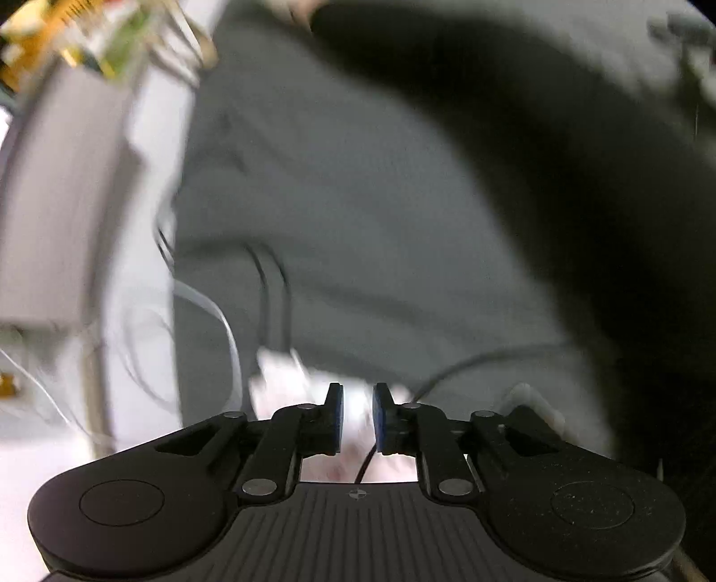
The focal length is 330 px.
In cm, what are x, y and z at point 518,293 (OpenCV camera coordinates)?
(18.8, -3.0, 37.5)

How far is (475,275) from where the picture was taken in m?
0.388

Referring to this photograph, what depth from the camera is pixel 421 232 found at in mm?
401

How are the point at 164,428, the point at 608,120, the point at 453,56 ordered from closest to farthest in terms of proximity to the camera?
the point at 608,120 < the point at 453,56 < the point at 164,428

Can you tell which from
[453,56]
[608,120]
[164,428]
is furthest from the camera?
[164,428]

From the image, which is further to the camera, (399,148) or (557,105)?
(399,148)

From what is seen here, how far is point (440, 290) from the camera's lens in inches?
15.58

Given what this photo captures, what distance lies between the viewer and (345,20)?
38.1 cm

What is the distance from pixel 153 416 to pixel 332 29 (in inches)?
24.90

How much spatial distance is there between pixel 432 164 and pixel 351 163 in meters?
0.104

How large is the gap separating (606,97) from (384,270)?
1.097 ft

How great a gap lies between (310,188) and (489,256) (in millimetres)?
240

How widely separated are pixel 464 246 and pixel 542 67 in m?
0.240

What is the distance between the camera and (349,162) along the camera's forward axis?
421mm

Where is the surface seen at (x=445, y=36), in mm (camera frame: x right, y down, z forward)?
(112, -350, 319)

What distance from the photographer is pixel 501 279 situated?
0.381m

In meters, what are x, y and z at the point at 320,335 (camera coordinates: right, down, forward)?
(-0.041, 0.019, 0.406)

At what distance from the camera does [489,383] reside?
1.245ft

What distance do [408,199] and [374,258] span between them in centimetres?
8.4

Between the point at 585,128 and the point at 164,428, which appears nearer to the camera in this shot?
the point at 585,128

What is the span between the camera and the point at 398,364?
1.301 ft

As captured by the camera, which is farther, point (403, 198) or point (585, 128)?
point (403, 198)

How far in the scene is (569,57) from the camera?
0.254 meters
